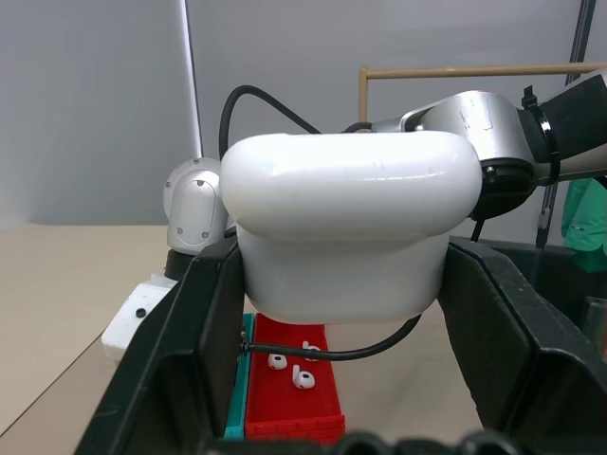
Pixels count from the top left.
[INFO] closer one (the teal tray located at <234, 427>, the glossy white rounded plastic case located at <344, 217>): the glossy white rounded plastic case
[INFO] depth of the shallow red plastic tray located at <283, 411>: 28 centimetres
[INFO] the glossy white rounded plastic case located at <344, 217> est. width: 5 centimetres
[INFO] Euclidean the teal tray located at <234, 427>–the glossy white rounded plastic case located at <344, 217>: 24 centimetres
